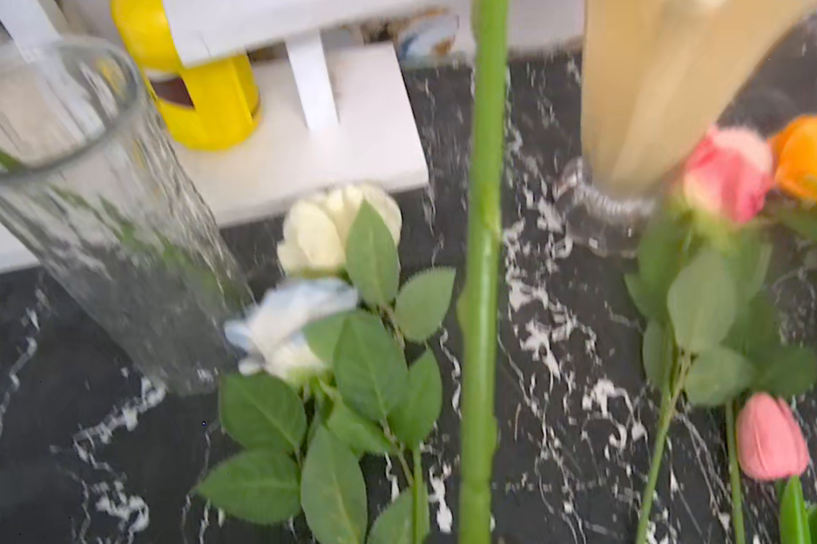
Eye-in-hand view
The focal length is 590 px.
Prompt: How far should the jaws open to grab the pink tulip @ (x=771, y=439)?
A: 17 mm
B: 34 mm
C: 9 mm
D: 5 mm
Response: B: 34 mm

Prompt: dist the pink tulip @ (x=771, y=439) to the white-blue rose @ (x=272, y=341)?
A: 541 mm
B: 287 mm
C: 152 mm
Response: B: 287 mm

